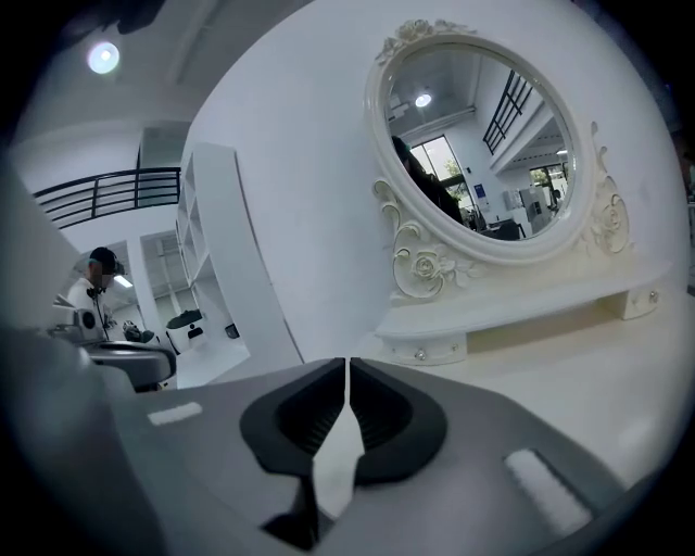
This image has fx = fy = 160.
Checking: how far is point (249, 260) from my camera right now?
I'd say 754 mm.

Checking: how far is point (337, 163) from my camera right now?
I'd say 453 mm.

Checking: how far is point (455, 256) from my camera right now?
I'd say 323 mm.

